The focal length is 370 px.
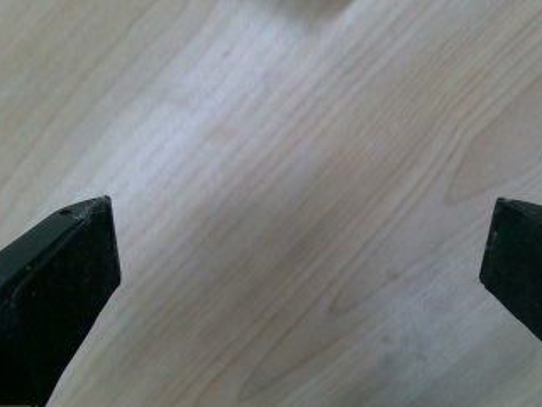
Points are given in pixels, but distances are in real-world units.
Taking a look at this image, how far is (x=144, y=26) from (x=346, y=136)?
83mm

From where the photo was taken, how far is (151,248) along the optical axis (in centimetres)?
14.0

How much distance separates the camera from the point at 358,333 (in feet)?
0.461

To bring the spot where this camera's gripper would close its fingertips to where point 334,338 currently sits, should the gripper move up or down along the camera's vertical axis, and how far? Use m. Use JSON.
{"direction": "down", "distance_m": 0.049}

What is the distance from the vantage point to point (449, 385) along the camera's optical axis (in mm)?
141

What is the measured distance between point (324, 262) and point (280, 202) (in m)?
0.028

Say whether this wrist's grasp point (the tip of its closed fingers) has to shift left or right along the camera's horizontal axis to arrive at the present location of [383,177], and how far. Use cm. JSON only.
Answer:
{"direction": "right", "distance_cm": 3.4}

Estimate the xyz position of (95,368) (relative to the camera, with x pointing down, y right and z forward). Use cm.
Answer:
(6.7, -7.1, 14.6)

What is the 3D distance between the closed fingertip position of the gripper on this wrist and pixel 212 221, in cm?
3.9

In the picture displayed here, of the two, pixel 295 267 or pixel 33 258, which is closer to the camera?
pixel 33 258

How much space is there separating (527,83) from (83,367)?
0.652 ft

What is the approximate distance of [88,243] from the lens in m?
0.077

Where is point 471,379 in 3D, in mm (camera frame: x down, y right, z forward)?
(67, 76, 141)

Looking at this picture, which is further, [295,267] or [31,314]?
[295,267]

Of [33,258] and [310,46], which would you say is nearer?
[33,258]

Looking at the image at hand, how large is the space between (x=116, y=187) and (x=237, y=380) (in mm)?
89

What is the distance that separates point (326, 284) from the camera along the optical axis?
0.139 m

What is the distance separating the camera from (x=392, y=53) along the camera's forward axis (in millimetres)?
131

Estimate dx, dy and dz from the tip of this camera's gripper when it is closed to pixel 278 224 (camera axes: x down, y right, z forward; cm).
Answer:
(0.6, -0.4, 2.6)

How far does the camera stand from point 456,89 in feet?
0.431

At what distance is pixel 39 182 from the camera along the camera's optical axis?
0.139 metres

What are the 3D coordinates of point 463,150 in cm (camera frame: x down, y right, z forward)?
(-1.9, 6.9, 13.3)

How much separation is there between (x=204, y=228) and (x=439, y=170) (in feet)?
0.291

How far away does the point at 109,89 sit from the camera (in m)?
0.135

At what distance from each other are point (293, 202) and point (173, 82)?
6.2cm
